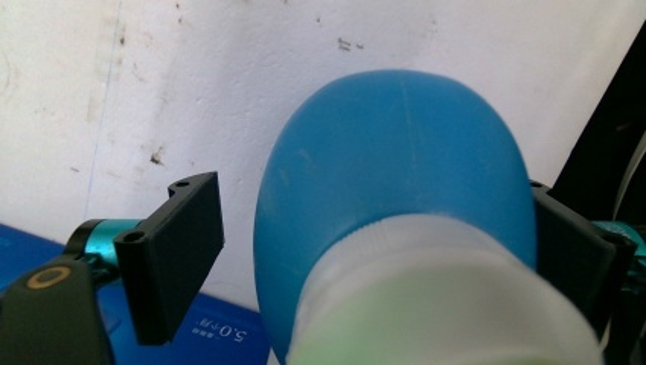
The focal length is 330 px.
In camera coordinates, the bottle at [396, 169] has a depth of 71 millimeters.
The distance between the lens and the spot at pixel [198, 44] is 203 millimeters.
Of the spot at pixel [140, 154] and the spot at pixel [395, 190], the more distant from the viewpoint is the spot at pixel [140, 154].
The spot at pixel [133, 95] lies at roughly 212 millimeters from the camera.
The spot at pixel [139, 105] lies at roughly 214 millimeters from the camera.
The distance between the lens and the spot at pixel [291, 88] is 208 millimeters.
Judging by eye, the spot at pixel [253, 35] is 201 millimeters from the camera.
